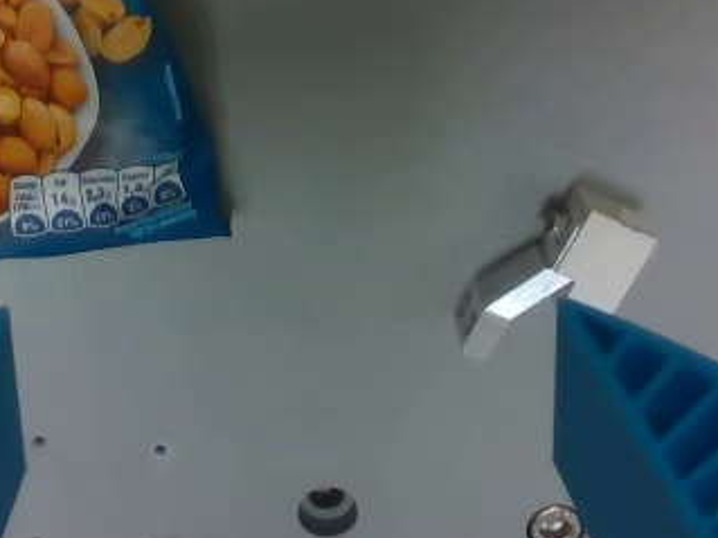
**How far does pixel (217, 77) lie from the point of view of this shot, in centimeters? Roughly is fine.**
~36 cm

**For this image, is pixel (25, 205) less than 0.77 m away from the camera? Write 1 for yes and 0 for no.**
1

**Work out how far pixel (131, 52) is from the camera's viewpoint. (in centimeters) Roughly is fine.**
~32 cm

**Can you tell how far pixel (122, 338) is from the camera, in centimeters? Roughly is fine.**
~39 cm

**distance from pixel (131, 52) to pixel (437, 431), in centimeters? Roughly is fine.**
~15 cm

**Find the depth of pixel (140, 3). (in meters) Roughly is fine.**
~0.31 m

